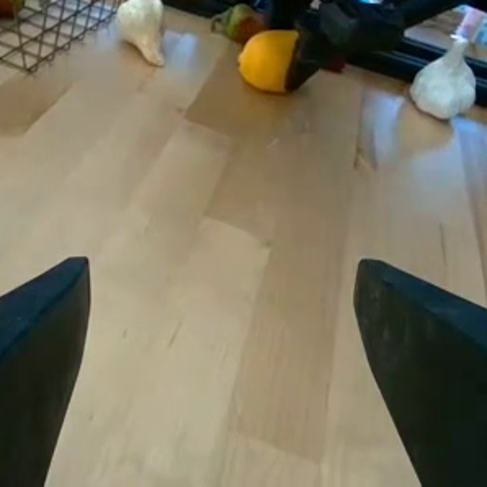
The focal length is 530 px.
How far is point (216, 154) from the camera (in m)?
0.409
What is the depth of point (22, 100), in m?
0.415
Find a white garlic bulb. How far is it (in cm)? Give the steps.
Location: (138, 18)
Opposite edges: (120, 31), (162, 29)
Size in the image = √((162 − 120)² + (31 − 29)²) = 42 px
Physical size ≈ 4.0 cm
Distance = focal length × physical size / size in the image = 530 × 4.0 / 42 = 50.5 cm
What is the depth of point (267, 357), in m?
0.283
